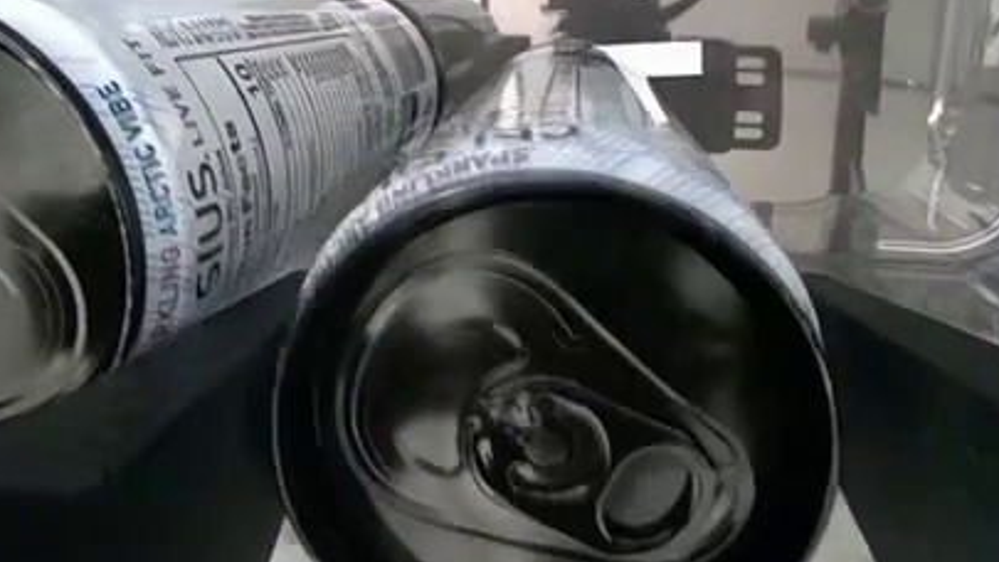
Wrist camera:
1. Exercise: find the lateral displacement from the fingertips to the dark soda can seen at <553, 383>.
left by 0.005 m
